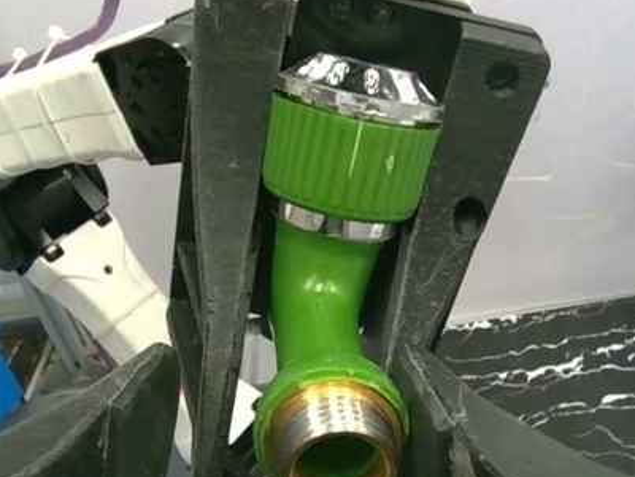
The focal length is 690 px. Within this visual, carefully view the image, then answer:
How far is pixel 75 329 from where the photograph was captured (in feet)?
2.703

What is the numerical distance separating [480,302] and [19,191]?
55.7 cm

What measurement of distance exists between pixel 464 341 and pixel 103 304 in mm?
430

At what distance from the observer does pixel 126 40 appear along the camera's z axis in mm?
303

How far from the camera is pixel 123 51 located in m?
0.305

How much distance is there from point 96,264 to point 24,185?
2.84 inches

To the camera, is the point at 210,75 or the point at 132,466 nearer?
the point at 132,466

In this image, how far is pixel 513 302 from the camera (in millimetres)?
830

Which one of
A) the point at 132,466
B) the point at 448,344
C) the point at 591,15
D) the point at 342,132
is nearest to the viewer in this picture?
the point at 132,466

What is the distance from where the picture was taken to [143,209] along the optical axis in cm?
77.4

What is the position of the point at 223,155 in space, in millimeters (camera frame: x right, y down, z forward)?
(-22, -19, 159)

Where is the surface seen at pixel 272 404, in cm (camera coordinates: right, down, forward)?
(-0.8, 2.9, 11.8)

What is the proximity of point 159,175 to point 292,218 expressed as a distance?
62.6 cm

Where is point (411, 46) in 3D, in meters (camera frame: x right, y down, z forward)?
(0.023, -0.046, 0.171)

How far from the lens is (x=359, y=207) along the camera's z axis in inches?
5.88

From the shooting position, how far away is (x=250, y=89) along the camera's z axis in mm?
159

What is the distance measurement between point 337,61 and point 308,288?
0.053 m

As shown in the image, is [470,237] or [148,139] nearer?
[470,237]

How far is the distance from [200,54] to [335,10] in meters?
0.035

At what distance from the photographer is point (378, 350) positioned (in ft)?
0.523

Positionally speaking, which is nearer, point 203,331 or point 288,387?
point 288,387

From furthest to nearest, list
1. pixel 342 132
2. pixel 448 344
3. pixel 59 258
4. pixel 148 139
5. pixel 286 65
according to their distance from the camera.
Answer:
pixel 448 344
pixel 59 258
pixel 148 139
pixel 286 65
pixel 342 132

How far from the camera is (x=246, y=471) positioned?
1.653 ft
